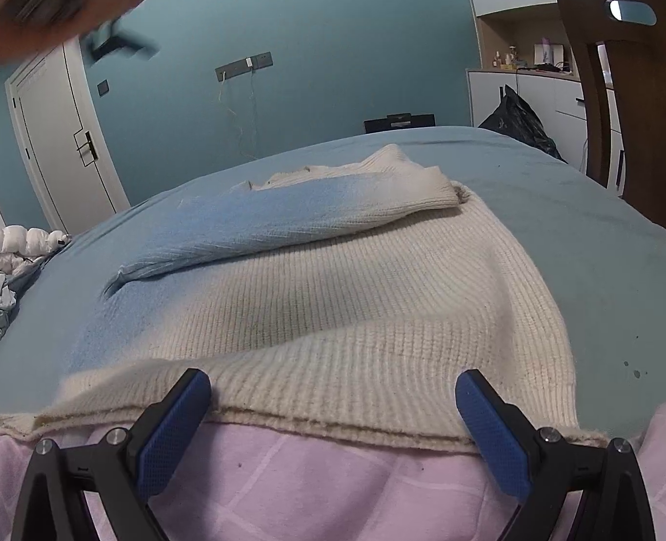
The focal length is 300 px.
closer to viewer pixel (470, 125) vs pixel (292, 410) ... pixel (292, 410)
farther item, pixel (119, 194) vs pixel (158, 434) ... pixel (119, 194)
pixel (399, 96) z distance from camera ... 1.63 meters
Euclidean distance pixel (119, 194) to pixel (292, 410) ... 2.27 meters
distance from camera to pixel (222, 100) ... 1.52 meters
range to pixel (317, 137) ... 1.72 meters
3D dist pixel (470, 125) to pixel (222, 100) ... 1.62 meters
